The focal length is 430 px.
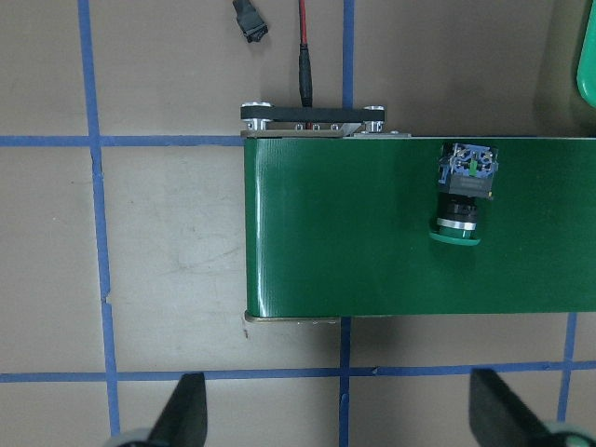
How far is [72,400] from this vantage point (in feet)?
1.47

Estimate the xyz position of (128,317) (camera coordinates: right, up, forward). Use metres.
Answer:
(-0.174, -0.093, 0.435)

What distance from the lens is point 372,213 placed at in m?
0.35

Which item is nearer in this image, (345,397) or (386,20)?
(386,20)

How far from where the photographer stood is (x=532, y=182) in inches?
14.01

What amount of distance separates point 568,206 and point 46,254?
478mm

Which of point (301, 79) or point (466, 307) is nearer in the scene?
point (466, 307)

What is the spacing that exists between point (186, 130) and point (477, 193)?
0.26 meters

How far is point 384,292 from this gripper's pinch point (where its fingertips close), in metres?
0.21

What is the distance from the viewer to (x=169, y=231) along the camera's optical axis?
422 millimetres

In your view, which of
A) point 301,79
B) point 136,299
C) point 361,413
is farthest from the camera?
point 361,413

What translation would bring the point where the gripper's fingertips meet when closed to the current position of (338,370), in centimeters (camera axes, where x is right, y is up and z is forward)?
(2.7, -9.4, 29.2)

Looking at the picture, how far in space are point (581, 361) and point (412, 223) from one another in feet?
0.91

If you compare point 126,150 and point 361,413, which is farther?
point 361,413

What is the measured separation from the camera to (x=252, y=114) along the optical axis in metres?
0.34

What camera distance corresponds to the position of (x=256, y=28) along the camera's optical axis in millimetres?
382

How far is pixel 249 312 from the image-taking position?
0.37 m

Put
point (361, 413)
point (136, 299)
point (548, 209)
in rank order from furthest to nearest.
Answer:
point (361, 413) → point (136, 299) → point (548, 209)

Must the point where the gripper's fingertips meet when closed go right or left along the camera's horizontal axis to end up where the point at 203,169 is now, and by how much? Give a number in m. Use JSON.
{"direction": "left", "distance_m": 0.105}

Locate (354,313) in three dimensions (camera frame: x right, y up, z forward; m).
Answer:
(0.046, -0.075, 0.366)

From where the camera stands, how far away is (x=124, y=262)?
1.396 ft

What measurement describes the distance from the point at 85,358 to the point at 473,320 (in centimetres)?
40.1

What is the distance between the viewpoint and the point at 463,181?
1.094 feet

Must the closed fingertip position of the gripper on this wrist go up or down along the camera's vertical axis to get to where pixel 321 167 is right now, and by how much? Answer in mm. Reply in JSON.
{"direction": "up", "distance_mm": 104}

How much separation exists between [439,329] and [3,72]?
48.7 cm

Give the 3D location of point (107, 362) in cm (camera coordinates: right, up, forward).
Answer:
(-19.8, -14.1, 44.2)

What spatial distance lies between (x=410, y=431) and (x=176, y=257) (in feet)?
1.02
